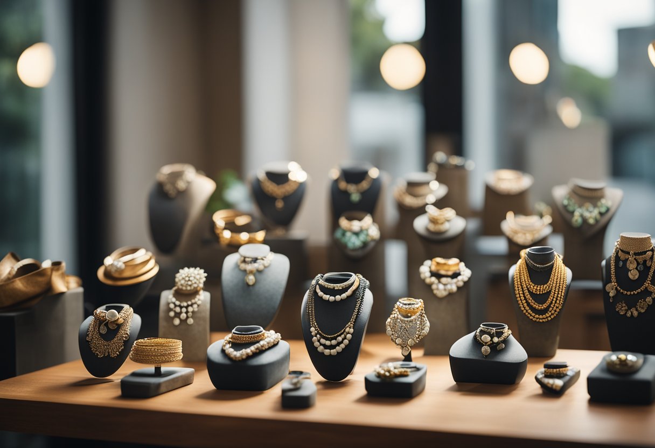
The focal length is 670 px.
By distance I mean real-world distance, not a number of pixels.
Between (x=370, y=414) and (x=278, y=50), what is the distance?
3.17m

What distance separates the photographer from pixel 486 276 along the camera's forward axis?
8.89 ft

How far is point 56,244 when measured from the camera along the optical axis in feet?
12.6

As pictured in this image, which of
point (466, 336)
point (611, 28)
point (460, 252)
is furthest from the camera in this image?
point (611, 28)

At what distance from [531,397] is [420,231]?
0.82 metres

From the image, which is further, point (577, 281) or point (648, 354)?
point (577, 281)

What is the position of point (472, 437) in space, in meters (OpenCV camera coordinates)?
(0.36, 0.53, 1.66)

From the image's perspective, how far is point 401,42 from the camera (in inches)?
172

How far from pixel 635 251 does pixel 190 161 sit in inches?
119

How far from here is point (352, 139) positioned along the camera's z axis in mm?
4445

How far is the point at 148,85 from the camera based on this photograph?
4.20 m

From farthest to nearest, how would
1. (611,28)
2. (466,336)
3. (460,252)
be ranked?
1. (611,28)
2. (460,252)
3. (466,336)

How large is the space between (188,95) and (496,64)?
198 cm

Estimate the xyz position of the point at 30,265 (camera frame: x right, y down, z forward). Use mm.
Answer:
(-1132, 157, 2561)

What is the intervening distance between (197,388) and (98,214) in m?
2.24

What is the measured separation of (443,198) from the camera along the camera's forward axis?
3.11m

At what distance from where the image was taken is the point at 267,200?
3.01m

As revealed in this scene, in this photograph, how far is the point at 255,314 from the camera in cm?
240

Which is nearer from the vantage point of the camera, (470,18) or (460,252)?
(460,252)

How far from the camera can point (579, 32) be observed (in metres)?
3.92

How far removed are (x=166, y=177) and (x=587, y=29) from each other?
257 cm

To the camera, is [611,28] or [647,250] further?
[611,28]

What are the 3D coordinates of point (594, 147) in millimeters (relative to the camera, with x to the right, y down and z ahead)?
(1376, -396, 3465)
